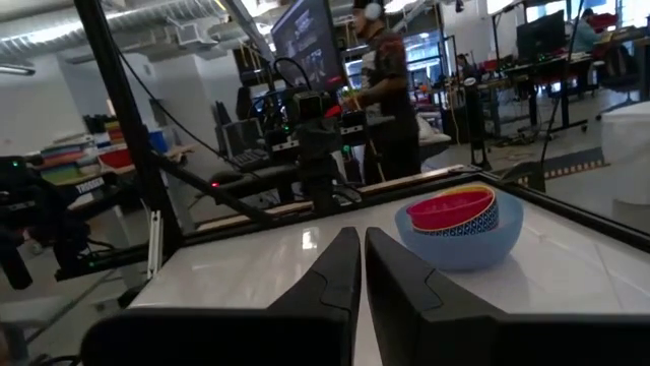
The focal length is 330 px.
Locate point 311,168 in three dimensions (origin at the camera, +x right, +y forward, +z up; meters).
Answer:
(-0.034, 0.743, 0.036)

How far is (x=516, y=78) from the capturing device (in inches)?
154.10

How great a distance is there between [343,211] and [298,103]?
0.932 ft

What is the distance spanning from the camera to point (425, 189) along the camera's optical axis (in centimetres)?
78.1

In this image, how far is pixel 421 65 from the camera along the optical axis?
4.600 m

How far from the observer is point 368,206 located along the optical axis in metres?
0.760

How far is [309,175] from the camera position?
74.7 centimetres

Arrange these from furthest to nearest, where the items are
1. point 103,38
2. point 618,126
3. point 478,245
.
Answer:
point 618,126, point 103,38, point 478,245

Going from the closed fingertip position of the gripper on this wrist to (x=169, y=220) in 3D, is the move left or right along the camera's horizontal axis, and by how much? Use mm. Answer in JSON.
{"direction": "left", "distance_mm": 364}

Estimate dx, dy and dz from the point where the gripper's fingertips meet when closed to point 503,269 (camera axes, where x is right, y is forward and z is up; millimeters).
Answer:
(213, 304, -90)

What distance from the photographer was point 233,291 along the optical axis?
51.6 centimetres

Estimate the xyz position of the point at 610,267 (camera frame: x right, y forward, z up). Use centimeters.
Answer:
(32.4, 37.2, -9.5)

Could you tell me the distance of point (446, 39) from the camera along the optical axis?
4423mm

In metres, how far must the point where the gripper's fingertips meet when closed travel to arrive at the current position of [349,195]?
0.665

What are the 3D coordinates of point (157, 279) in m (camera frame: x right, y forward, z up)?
(-0.319, 0.620, -0.179)

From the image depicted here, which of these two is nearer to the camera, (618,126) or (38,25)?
(618,126)

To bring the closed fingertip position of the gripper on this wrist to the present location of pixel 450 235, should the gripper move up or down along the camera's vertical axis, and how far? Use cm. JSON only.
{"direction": "down", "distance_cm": 4.4}

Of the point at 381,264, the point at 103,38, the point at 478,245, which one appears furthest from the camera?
the point at 103,38

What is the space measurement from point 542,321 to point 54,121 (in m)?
4.696

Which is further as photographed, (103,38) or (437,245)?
(103,38)

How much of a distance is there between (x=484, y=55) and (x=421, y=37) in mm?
872

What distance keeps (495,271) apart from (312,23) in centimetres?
106.3

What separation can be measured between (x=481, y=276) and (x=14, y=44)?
4.691 meters

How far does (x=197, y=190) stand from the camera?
0.804 m

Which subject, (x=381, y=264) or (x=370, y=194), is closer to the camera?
(x=381, y=264)

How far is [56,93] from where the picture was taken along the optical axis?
360.3 centimetres

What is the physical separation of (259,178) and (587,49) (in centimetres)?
444.9
